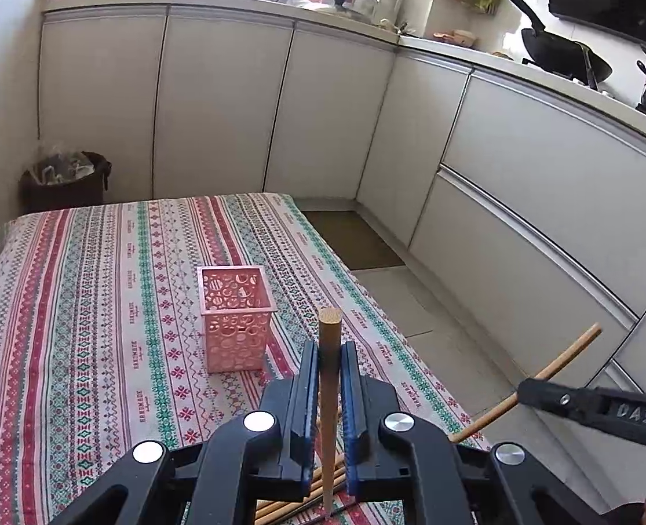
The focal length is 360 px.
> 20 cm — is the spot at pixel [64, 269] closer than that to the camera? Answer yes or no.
no
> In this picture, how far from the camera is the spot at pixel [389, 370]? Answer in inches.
approx. 17.5 in
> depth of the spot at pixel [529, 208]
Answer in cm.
approx. 77.5 cm
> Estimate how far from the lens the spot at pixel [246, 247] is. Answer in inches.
approx. 24.1 in
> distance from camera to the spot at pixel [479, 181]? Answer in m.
approx. 0.910 m
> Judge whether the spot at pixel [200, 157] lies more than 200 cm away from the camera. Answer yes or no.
no
